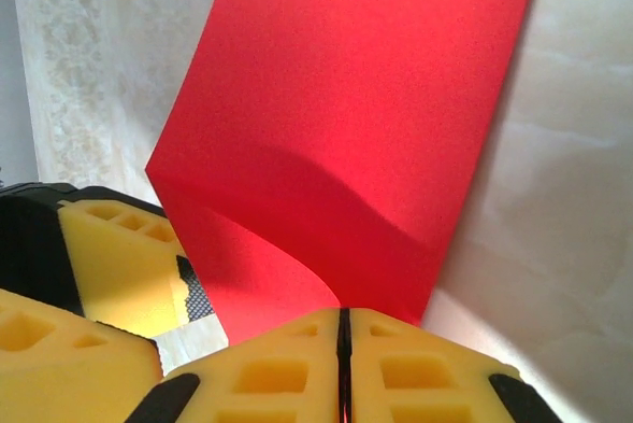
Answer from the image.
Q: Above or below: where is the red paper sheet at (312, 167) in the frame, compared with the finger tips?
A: above
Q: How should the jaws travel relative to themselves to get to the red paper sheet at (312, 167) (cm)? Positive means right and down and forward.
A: [-1.0, -2.0, 4.1]
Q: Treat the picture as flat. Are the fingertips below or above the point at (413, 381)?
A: above
